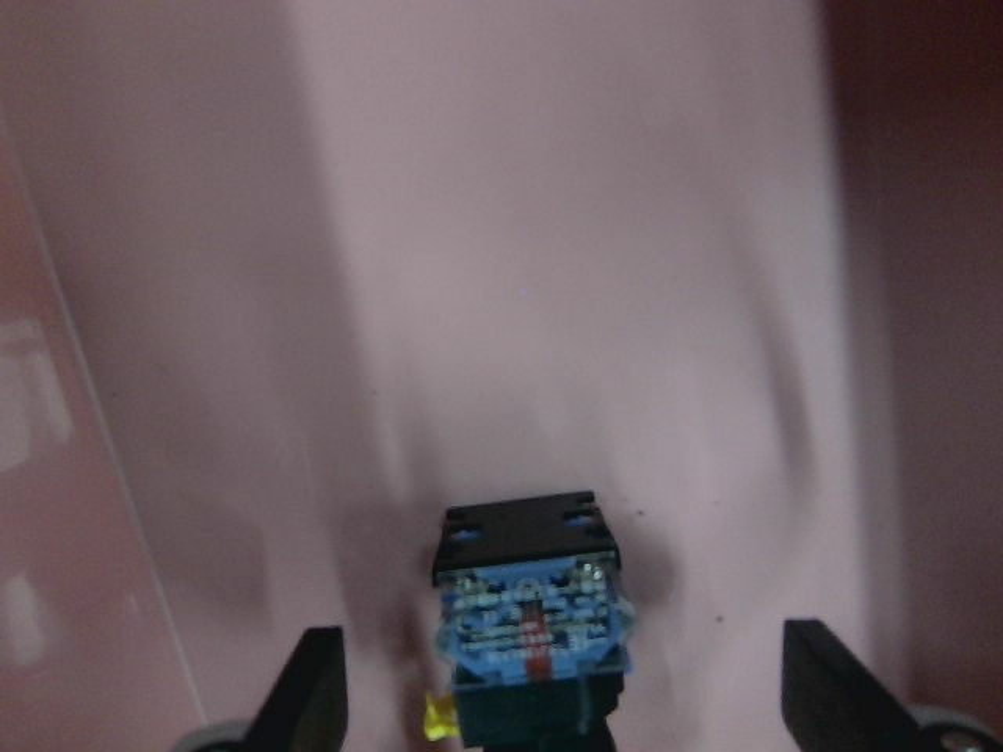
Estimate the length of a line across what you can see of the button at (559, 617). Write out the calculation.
Physical size: about 3.6 cm
Edges: (438, 634), (630, 608)
Apparent size = sqrt((630 - 438)^2 + (634 - 608)^2) = 194 px
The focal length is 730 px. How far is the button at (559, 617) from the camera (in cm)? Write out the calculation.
Depth = focal length * physical size / apparent size = 730 * 3.6 / 194 = 13.5 cm
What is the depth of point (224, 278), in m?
0.145
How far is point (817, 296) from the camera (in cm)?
14.8
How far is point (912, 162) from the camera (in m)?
0.142
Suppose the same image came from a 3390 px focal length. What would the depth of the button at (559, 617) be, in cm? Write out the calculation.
Depth = focal length * physical size / apparent size = 3390 * 3.6 / 194 = 62.9 cm
